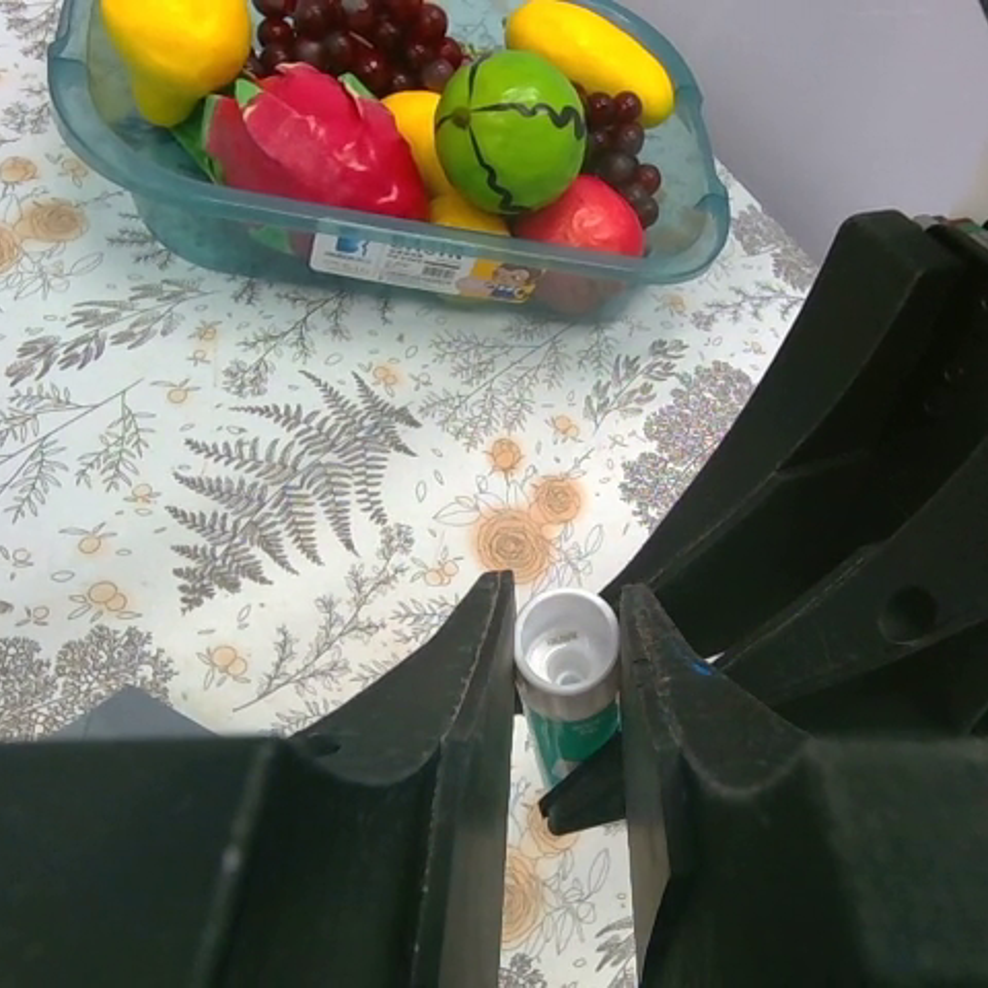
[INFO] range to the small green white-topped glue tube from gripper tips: 0.014 m
